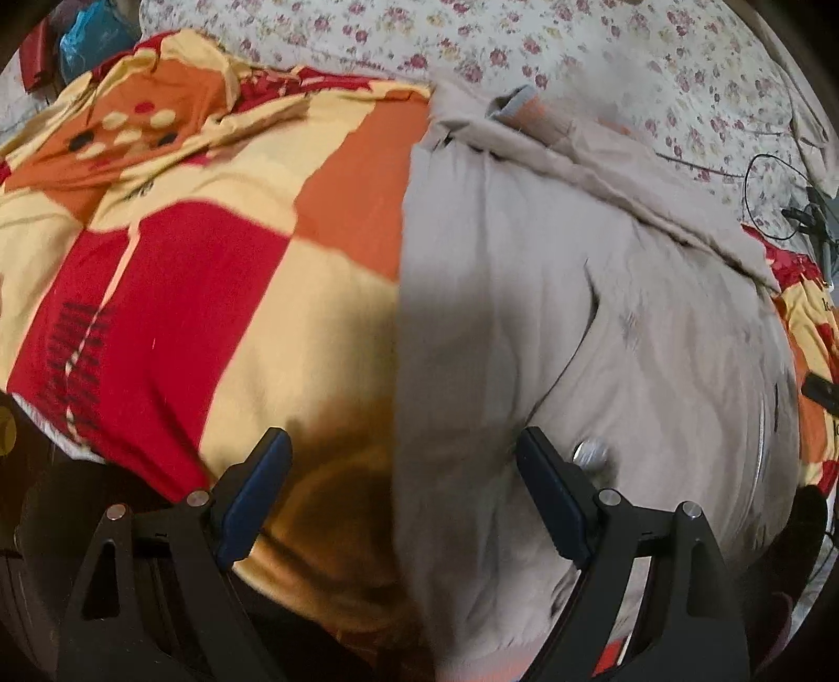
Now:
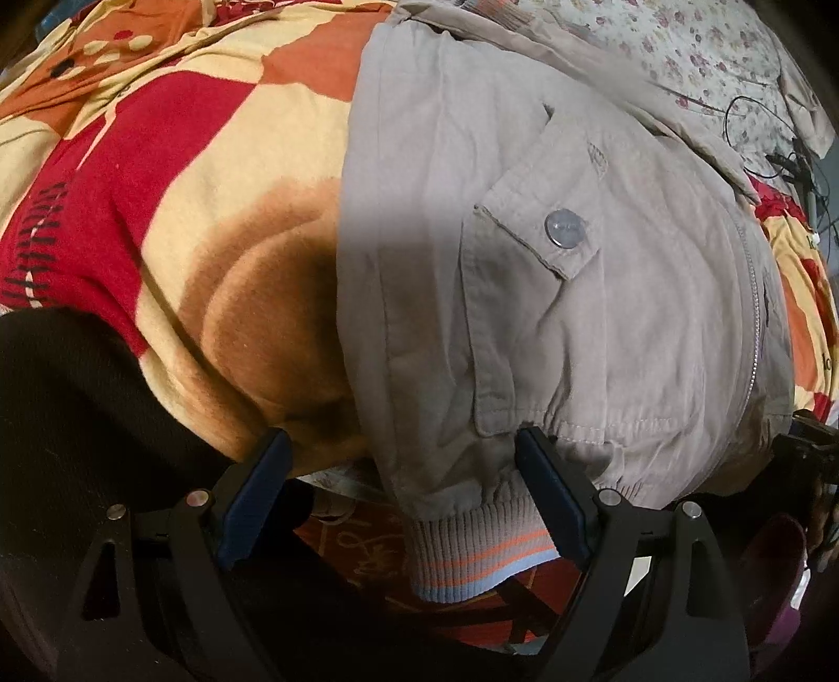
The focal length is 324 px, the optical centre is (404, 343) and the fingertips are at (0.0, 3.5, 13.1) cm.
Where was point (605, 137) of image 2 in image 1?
[643, 296]
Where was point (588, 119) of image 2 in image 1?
[627, 280]
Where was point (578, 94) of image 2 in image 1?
[617, 240]
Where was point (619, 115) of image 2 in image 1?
[655, 254]
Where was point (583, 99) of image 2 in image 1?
[623, 247]
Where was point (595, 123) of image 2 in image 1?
[635, 285]
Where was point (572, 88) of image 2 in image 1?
[612, 233]
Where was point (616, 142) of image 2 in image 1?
[652, 304]
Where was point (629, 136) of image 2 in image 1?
[665, 289]
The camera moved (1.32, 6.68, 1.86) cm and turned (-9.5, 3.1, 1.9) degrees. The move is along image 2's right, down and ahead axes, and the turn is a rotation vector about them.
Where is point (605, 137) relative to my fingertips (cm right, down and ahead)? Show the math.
Match in image 1: (643, 296)
Lens distortion: too large to triangulate
Depth by eye: about 13.7 cm
Right of the camera: about 12.2 cm
Down from the camera: about -12.5 cm
Offset = (right, down, depth) - fingertips = (12.2, -12.5, 13.7) - (0.0, 3.5, 13.1) = (12.2, -16.0, 0.6) cm
Between the fingers? no
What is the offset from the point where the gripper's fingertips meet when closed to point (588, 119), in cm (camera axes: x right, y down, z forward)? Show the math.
Match in image 1: (627, 280)
Lens distortion: too large to triangulate
Depth by eye: about 14.0 cm
Right of the camera: about 11.4 cm
Down from the camera: about -13.9 cm
Offset = (right, down, depth) - fingertips = (11.4, -13.9, 14.0) - (0.0, 3.5, 13.1) = (11.4, -17.4, 0.9) cm
Between the fingers? no
